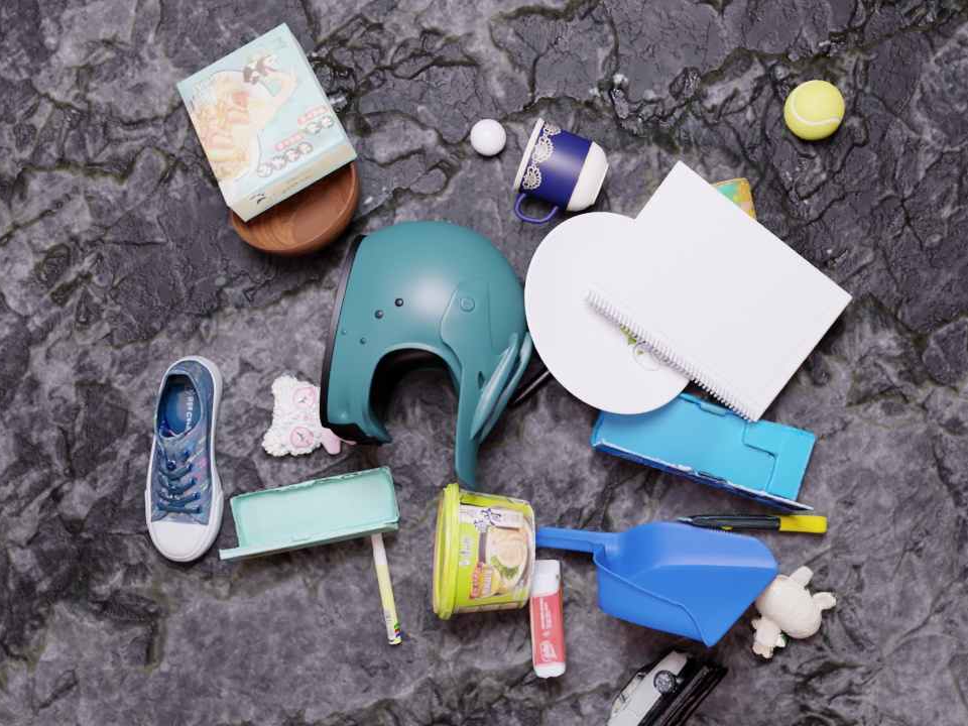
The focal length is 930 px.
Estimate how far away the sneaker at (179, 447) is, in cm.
103.7
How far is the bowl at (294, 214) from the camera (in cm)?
103.3
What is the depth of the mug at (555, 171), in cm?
103.6
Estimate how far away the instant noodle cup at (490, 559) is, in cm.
101.4
